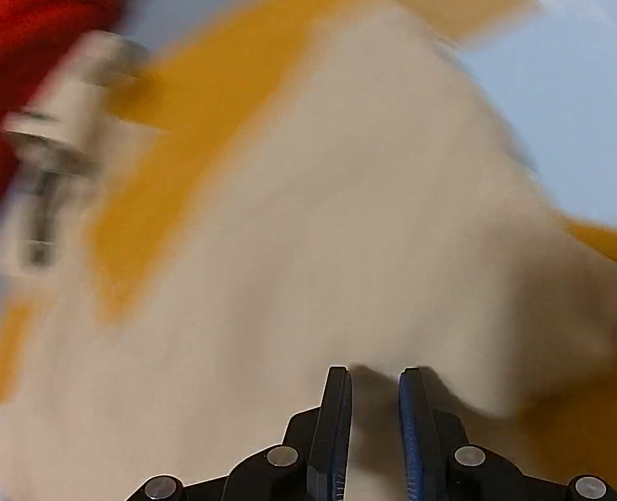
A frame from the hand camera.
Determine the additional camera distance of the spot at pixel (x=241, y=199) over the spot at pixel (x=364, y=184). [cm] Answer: 3.0
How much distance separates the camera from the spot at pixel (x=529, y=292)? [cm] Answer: 11.3
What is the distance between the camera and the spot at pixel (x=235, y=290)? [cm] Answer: 16.8
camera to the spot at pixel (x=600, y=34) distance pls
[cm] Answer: 13.2
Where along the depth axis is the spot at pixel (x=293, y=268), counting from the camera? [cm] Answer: 15.6
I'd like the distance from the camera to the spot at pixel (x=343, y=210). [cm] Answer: 15.2
